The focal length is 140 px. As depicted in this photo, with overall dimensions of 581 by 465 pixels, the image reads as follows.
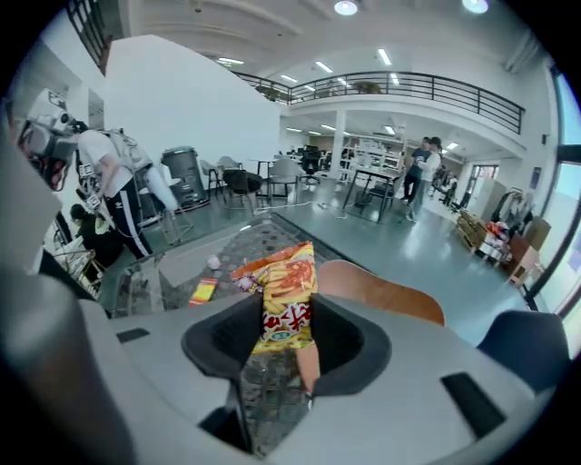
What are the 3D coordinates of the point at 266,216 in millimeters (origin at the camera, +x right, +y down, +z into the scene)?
(-93, -53, 558)

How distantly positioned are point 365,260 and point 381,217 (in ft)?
3.977

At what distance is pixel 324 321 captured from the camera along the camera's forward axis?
7.5 centimetres

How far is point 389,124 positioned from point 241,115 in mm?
4181

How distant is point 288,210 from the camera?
2.238 meters

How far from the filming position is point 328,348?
70 mm

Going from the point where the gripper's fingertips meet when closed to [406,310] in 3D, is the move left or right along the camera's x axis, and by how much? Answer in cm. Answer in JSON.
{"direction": "right", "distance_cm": 21.9}

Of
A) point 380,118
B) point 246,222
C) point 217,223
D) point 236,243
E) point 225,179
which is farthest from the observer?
point 380,118

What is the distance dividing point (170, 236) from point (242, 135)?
9.077ft

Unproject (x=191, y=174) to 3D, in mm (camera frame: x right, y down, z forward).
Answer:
(-1628, -911, 1914)

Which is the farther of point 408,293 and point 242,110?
point 242,110

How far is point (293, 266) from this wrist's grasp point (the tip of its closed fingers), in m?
0.026

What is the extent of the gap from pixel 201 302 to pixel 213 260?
11.9 centimetres

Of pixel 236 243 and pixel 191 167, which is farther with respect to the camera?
pixel 191 167

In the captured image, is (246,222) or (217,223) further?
(217,223)

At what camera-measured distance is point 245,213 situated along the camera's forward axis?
2057mm

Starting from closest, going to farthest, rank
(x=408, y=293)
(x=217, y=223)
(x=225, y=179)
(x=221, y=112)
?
(x=408, y=293) → (x=225, y=179) → (x=217, y=223) → (x=221, y=112)

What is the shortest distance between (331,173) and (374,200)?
215.2cm

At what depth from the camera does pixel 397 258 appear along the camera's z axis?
1326 mm

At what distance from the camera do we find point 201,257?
0.362 m

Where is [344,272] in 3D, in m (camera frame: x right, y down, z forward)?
(0.101, 0.079, 0.234)

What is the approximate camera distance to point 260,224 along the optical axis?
51.3cm

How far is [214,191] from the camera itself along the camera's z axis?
2.812 meters

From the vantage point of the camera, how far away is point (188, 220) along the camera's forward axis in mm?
1753

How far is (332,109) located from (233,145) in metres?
3.368

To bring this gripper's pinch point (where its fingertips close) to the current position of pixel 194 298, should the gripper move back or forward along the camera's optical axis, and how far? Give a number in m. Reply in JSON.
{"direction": "forward", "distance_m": 0.136}

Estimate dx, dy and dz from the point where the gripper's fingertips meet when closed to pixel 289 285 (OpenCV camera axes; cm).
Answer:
(0.7, -1.1, -0.9)
